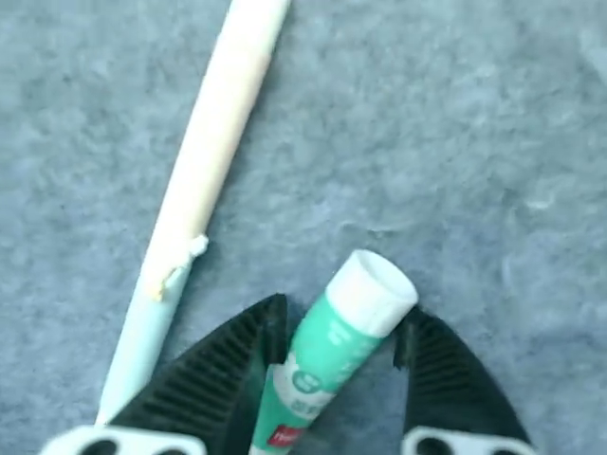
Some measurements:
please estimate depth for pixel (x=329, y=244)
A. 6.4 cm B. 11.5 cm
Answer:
B
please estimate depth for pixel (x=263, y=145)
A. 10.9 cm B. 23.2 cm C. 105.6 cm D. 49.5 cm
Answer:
A
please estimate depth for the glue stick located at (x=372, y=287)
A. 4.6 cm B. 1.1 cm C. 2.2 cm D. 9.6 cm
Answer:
D
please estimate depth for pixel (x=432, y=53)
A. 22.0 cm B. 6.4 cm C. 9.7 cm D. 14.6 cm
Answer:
C
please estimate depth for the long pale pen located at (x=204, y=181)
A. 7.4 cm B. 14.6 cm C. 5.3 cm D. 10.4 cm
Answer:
D
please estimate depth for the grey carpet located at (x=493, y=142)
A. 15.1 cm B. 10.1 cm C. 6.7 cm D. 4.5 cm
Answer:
B
